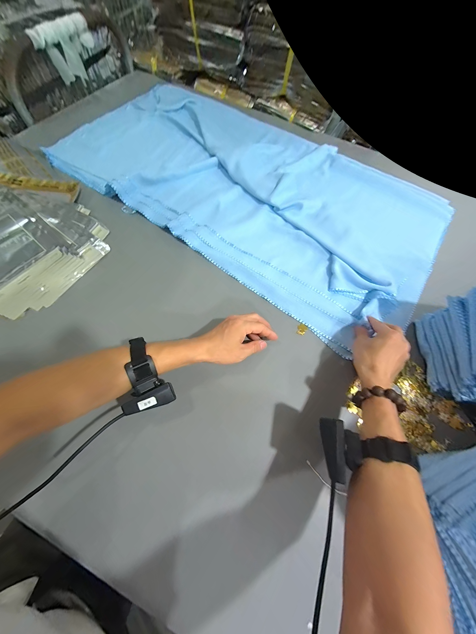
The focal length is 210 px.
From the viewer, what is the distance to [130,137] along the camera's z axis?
637 mm

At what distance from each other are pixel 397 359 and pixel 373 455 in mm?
156

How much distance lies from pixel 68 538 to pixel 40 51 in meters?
1.171

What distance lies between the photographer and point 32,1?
649mm

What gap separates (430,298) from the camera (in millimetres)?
526

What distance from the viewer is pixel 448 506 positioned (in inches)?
8.83

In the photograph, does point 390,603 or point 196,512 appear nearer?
point 390,603

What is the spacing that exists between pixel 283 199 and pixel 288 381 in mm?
450

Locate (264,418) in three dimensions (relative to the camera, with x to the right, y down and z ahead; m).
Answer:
(0.046, 0.178, 0.360)

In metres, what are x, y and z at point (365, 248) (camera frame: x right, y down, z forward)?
(0.300, -0.161, 0.483)

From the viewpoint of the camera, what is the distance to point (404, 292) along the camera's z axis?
0.459 meters

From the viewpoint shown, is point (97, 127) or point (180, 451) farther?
point (97, 127)

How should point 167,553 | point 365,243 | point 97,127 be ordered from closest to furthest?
point 167,553 < point 365,243 < point 97,127

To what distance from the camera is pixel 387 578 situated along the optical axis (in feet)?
0.594

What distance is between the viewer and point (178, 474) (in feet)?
1.068

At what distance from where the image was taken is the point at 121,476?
314 mm

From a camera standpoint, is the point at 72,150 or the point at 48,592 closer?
the point at 48,592

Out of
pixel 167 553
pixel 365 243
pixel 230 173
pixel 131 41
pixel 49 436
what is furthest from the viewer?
pixel 131 41

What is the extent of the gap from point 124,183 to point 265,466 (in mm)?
686

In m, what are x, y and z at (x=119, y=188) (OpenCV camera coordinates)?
(-0.291, -0.315, 0.506)

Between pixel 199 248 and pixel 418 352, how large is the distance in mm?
518

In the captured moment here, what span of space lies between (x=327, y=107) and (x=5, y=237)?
97.4 cm

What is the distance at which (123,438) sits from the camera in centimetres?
32.9
